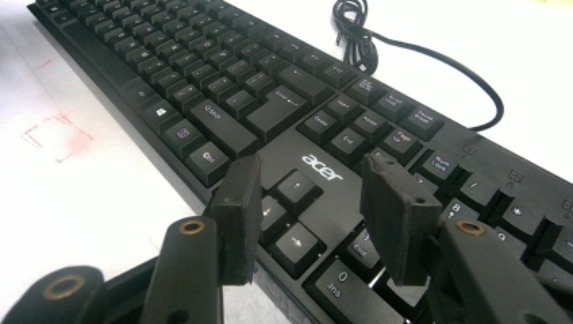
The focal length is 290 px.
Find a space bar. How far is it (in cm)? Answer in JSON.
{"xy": [102, 58], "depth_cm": 20.8}
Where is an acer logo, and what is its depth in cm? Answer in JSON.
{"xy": [327, 172], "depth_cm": 14.5}
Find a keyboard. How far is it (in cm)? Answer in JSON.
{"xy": [227, 91], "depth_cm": 17.8}
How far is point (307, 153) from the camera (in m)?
0.15
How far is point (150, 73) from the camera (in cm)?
19.2
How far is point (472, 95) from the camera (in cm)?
20.5
